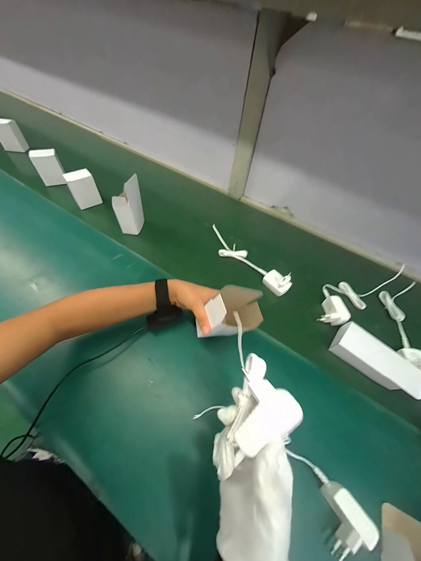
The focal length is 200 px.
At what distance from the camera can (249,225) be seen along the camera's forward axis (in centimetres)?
77.4

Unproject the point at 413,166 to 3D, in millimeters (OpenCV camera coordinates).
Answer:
(433, -244, 437)

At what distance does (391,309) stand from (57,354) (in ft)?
2.388

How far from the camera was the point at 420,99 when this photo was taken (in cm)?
38.6

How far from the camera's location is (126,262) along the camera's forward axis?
1.654ft

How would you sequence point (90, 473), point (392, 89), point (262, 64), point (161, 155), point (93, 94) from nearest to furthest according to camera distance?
point (90, 473) → point (392, 89) → point (262, 64) → point (93, 94) → point (161, 155)

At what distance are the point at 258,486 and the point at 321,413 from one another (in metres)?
0.261

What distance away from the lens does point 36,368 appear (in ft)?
1.203

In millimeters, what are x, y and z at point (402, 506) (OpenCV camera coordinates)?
(269, 317, 286)

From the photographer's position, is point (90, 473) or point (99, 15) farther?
point (99, 15)

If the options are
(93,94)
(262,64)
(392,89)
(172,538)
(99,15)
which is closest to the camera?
(172,538)

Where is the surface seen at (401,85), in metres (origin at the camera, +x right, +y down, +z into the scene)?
(0.361, -0.369, 0.387)

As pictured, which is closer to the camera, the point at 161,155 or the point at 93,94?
the point at 93,94

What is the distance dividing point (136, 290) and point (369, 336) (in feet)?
1.503

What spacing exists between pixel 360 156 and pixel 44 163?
869 mm

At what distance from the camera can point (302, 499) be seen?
0.320 metres

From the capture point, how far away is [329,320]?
449 mm

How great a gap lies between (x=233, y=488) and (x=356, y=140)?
0.655m

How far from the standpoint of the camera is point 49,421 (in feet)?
1.052

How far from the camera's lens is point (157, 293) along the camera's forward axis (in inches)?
14.38

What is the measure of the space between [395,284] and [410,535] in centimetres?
46.9

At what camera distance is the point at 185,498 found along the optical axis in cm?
28.1

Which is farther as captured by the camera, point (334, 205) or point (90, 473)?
point (334, 205)
